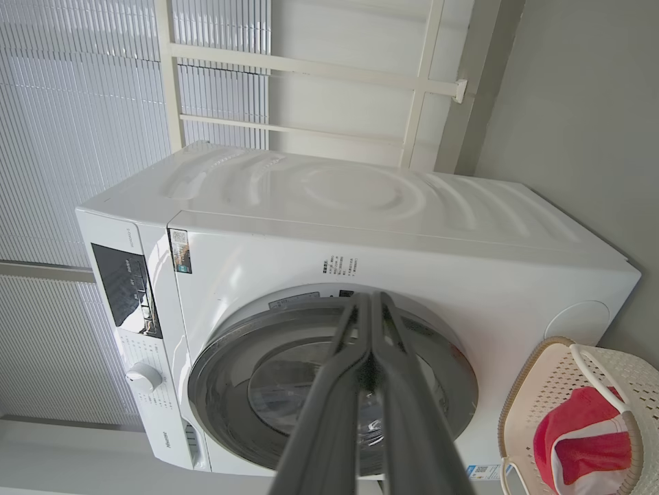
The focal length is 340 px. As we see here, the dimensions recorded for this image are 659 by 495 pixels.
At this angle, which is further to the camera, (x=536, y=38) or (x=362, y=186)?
(x=536, y=38)

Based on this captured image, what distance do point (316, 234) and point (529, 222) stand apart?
413 millimetres

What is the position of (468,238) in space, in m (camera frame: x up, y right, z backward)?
(0.015, 0.215, -0.512)

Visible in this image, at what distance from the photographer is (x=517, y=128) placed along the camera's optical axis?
95.0 cm

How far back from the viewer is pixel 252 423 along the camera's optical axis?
2.027ft

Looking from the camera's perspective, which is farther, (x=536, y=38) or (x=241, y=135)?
(x=241, y=135)

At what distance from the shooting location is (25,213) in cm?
171.0

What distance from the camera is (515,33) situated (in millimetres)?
1024

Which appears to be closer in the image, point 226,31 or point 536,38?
point 536,38

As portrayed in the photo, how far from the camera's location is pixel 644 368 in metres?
0.42

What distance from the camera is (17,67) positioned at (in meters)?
1.43

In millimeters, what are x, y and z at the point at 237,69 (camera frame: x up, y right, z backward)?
(668, -346, -1349)

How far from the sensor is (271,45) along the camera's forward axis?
1.31 meters

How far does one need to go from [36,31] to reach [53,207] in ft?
2.41

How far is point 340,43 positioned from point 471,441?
4.389ft

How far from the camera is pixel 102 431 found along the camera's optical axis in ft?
7.48

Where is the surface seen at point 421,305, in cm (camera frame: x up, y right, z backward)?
(-8.7, 13.7, -49.5)

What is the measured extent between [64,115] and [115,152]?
0.763 feet

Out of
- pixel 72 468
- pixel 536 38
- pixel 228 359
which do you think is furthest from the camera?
pixel 72 468

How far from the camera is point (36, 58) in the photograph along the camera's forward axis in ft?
4.64

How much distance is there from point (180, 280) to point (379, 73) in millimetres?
1052

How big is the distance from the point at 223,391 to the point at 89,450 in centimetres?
233.3

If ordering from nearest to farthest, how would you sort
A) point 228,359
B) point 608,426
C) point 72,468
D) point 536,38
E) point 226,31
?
point 608,426, point 228,359, point 536,38, point 226,31, point 72,468
